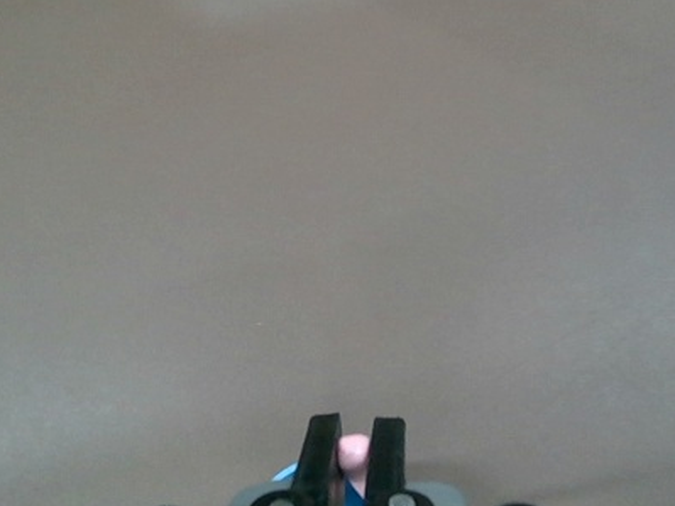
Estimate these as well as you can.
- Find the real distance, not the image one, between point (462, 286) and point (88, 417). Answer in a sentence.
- Point (462, 286) and point (88, 417) sit about 24.7 centimetres from each other.
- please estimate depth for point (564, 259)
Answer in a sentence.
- Point (564, 259) is at a depth of 41.1 centimetres.
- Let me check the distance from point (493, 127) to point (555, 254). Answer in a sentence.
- Taking depth into account, point (493, 127) and point (555, 254) are 9.9 centimetres apart.
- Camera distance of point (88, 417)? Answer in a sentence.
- From where the picture was taken, point (88, 417) is about 42.8 centimetres away.
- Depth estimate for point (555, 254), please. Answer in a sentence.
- The z-distance from the camera to point (555, 254) is 41.3 centimetres.
